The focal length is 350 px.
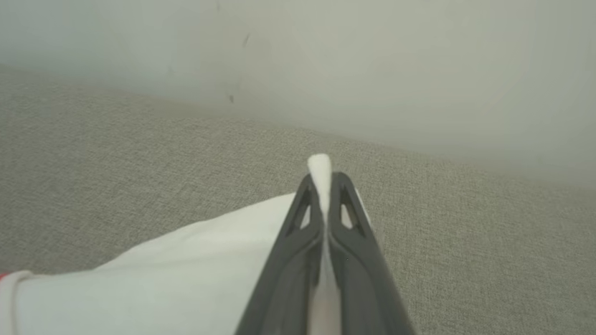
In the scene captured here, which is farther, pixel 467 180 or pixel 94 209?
pixel 467 180

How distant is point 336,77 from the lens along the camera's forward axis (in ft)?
1.39

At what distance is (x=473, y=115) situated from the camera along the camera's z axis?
39.4 centimetres

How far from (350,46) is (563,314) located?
1.036 ft

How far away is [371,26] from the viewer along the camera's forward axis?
0.37 metres

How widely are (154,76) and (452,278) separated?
47.4 cm

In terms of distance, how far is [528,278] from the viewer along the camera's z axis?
0.19 meters

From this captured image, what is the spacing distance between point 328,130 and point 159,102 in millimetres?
221

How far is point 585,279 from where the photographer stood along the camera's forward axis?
192mm

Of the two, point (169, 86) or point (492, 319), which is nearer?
point (492, 319)

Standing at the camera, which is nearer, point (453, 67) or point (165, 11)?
point (453, 67)

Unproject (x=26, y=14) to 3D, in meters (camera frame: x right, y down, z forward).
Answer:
(-0.385, -0.217, 0.513)

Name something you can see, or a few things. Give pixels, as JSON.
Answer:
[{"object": "white sleeve", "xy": [166, 290]}]

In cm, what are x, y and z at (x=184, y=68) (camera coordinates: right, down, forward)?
(-15.4, -13.5, 48.7)

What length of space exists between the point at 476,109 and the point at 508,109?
35mm

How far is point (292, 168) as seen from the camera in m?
0.26

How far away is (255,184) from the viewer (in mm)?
240

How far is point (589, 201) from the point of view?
25.3cm
